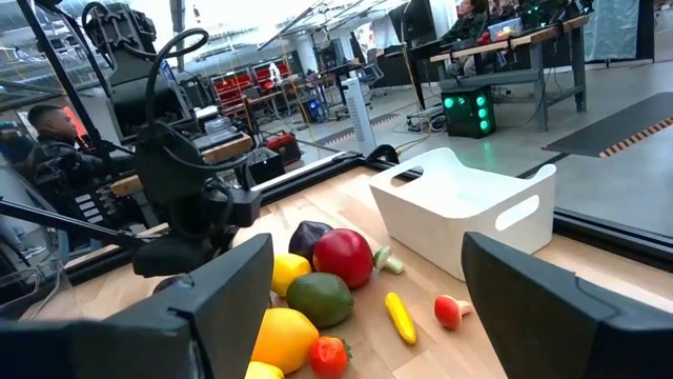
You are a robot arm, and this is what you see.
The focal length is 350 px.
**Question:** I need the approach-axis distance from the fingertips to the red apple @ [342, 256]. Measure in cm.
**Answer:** 23.0 centimetres.

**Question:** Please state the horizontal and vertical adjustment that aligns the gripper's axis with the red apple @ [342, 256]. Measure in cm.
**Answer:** 0.4 centimetres left, 14.3 centimetres down.

